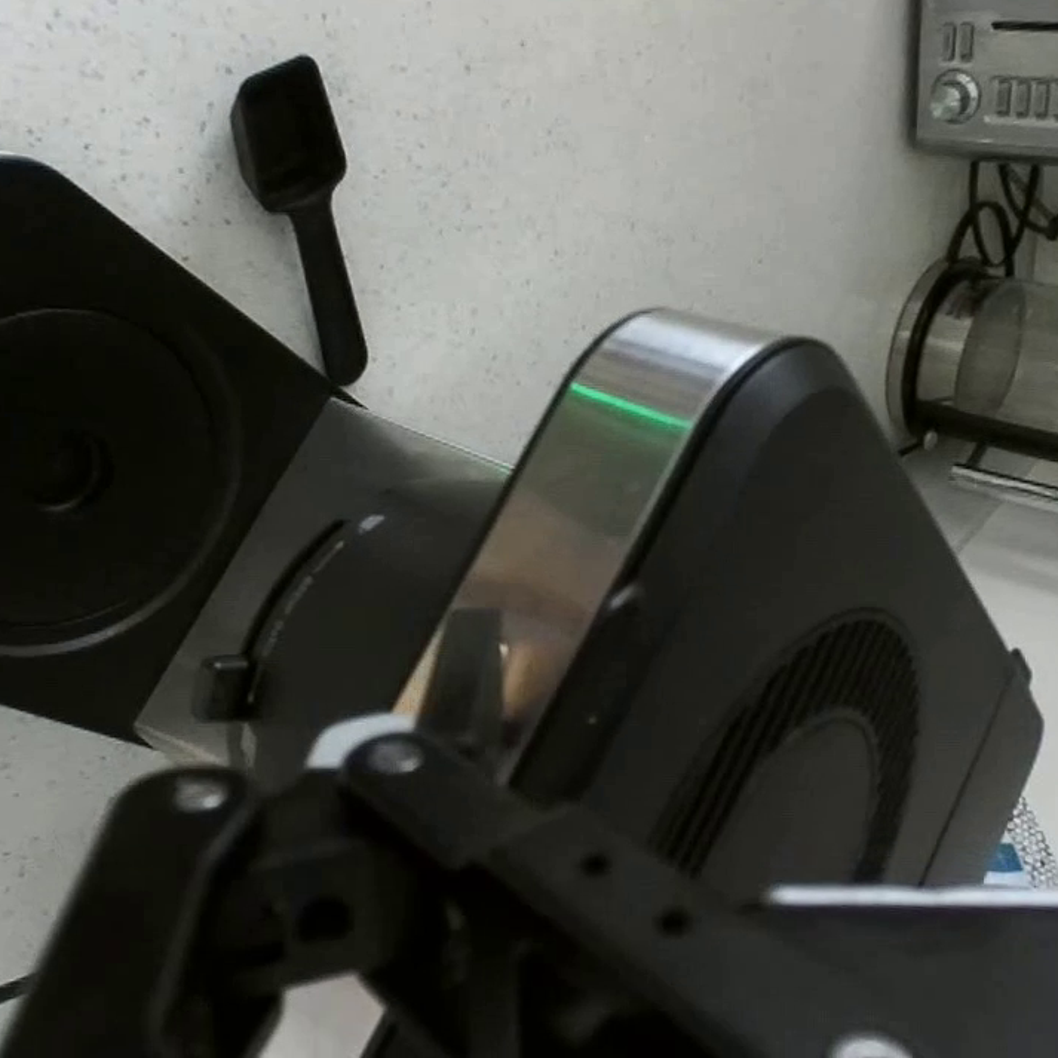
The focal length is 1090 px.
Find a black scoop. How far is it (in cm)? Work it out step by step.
Position in the image: (296, 152)
Edge pixels: (265, 69), (357, 378)
Span in pixels = sqrt((357 - 265)^2 + (378 - 69)^2) = 322 px
Physical span: about 13.6 cm
Distance from the camera = focal length * physical span / span in pixels = 1090 * 13.6 / 322 = 46.0 cm
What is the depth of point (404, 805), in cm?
10.7
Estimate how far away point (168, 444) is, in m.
0.413
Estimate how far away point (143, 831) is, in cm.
10.1
